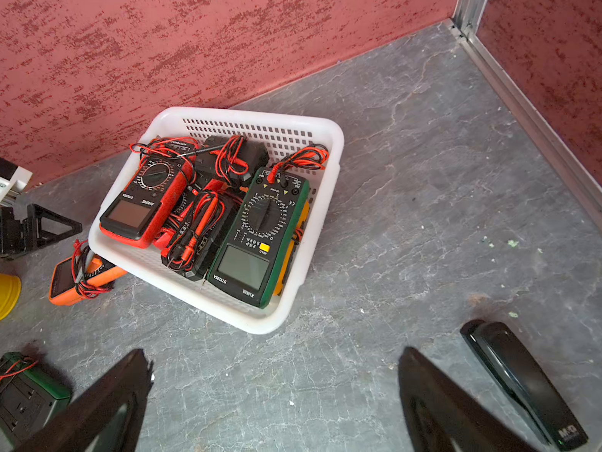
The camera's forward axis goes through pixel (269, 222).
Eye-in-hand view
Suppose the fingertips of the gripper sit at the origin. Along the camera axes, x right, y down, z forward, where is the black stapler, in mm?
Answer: (218, 64, 151)
